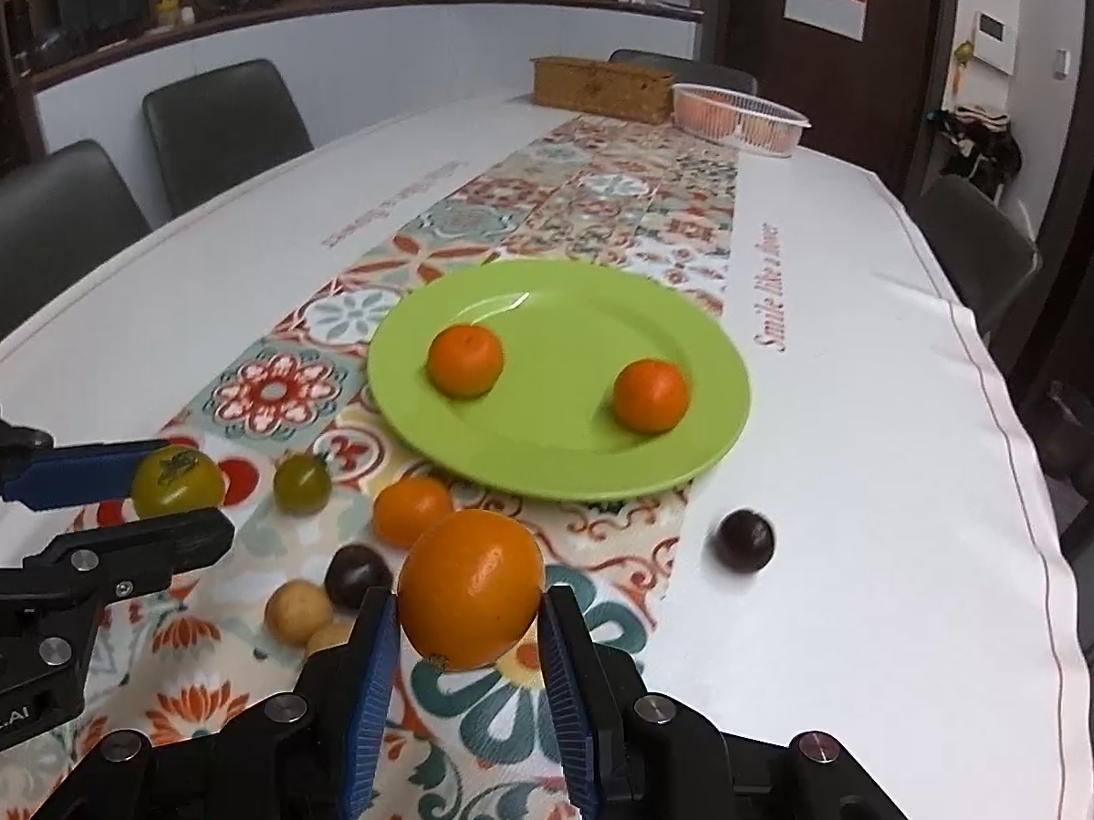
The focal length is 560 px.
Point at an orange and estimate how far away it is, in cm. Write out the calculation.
Position in the image: (468, 595)
Edge pixels: (410, 642), (529, 535)
Size in pixels = sqrt((529 - 410)**2 + (642 - 535)**2) = 160 px
Actual size ~ 3.5 cm
Depth = focal length * actual size / size in pixels = 560 * 3.5 / 160 = 12.2 cm
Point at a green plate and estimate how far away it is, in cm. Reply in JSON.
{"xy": [544, 434], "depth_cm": 28.8}
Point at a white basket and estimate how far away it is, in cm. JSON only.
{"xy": [726, 117], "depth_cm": 74.7}
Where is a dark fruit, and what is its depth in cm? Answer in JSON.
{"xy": [742, 537], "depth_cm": 22.5}
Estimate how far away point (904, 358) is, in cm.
35.6
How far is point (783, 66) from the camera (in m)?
1.584
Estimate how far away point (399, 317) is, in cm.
34.1
